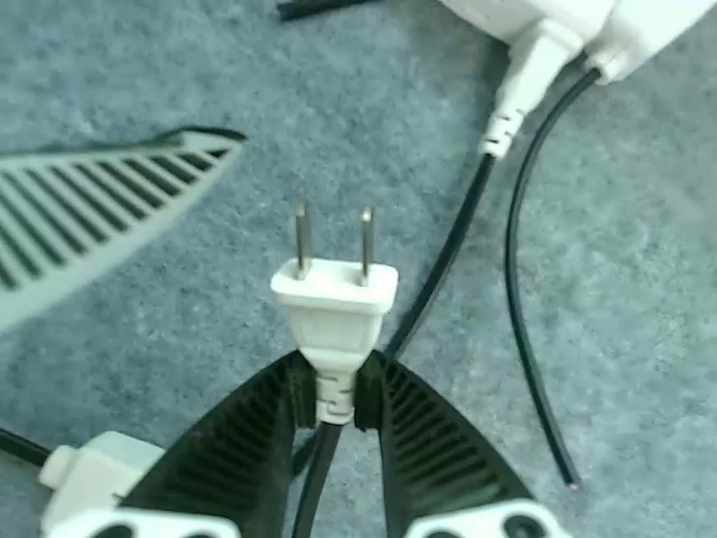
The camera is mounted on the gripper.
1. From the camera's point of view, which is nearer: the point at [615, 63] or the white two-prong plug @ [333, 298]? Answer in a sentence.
The closer one is the white two-prong plug @ [333, 298].
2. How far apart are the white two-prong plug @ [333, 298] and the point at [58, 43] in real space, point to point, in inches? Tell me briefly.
Around 5.0 in.
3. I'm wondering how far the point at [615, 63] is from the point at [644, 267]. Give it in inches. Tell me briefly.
Around 2.5 in.
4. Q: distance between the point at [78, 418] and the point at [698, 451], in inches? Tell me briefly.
About 7.8 in, straight-line.
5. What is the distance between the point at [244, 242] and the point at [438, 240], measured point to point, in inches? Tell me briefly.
~2.4 in
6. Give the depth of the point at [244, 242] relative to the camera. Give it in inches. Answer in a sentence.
I'd say 6.2 in.
